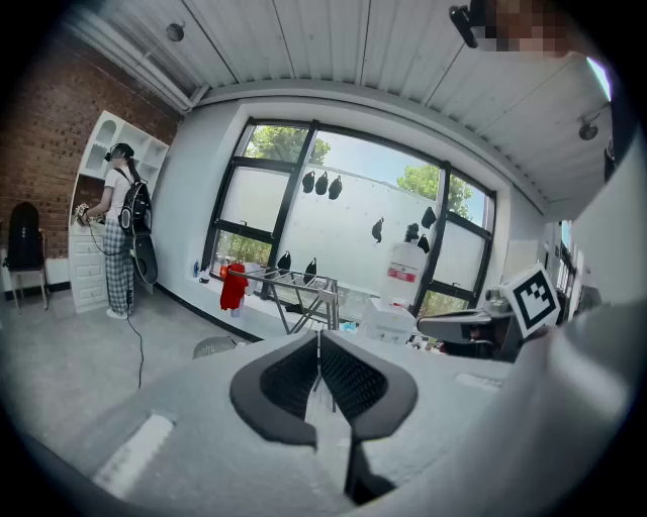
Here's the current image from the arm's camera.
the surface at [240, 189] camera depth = 1.648 meters
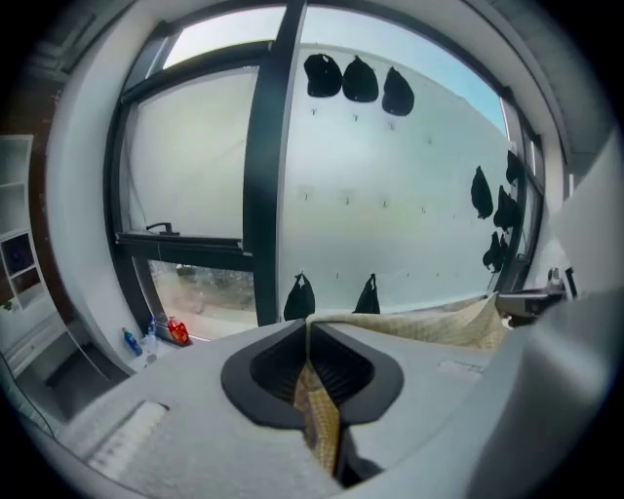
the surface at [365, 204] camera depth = 0.514 meters
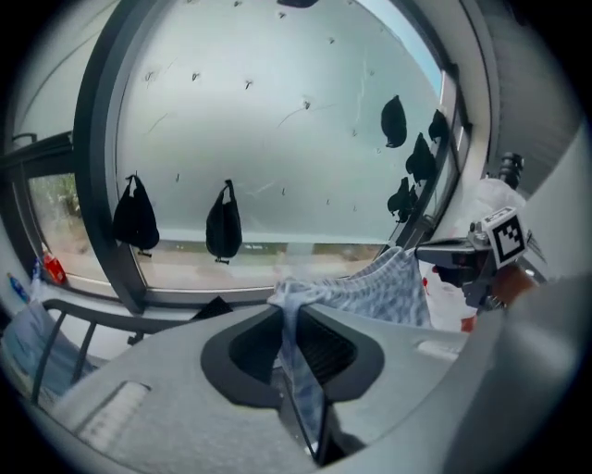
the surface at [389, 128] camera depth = 0.478 meters
